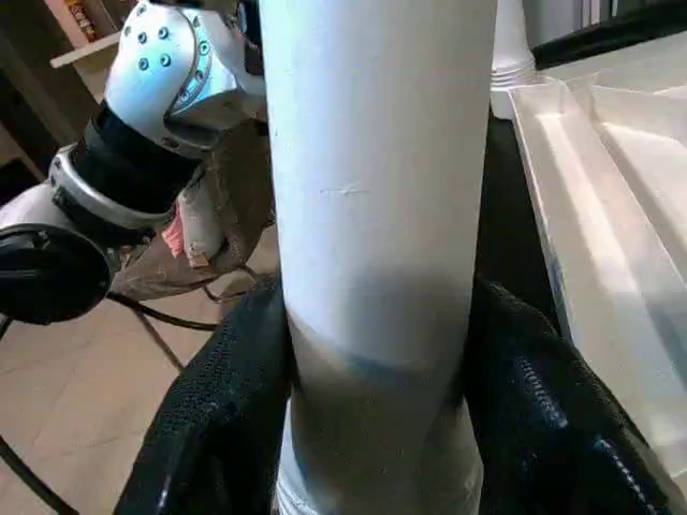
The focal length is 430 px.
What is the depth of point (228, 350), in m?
0.075
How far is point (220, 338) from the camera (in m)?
0.078
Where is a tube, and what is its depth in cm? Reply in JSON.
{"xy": [378, 85], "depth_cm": 6.0}
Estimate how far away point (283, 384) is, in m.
0.082
